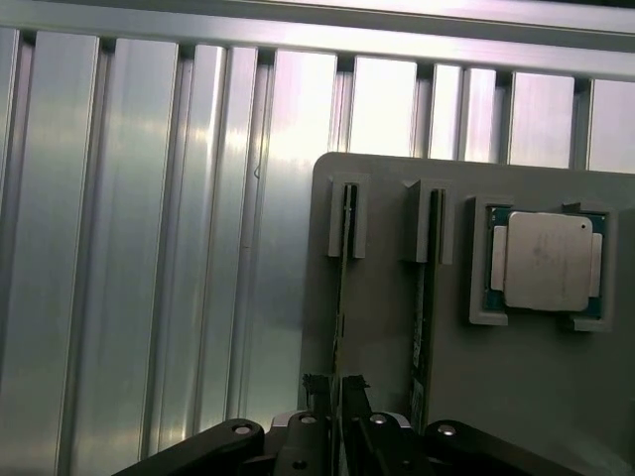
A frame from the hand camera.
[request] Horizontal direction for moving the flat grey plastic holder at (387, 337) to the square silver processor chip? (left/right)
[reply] Right
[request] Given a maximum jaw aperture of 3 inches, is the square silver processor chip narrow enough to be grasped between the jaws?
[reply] Yes
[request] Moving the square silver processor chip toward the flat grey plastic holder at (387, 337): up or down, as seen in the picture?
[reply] Down
